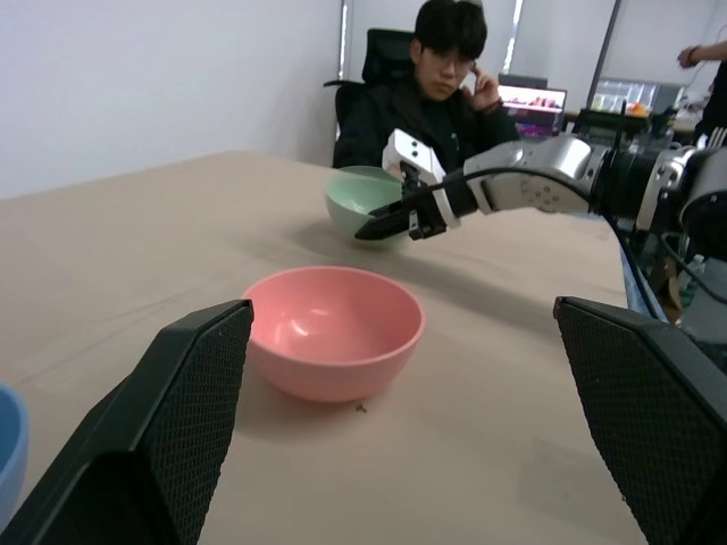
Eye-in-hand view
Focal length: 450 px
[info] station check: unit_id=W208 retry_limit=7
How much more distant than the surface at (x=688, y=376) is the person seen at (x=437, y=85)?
roughly 988 millimeters
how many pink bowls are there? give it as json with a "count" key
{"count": 1}
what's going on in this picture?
a gripper is open around a pink bowl on a table while another robot arm reaches toward a green bowl, with someone in dark clothes sitting behind it.
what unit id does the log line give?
the unit id is W208.
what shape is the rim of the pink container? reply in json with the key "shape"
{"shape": "round"}
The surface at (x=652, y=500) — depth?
roughly 69 millimeters
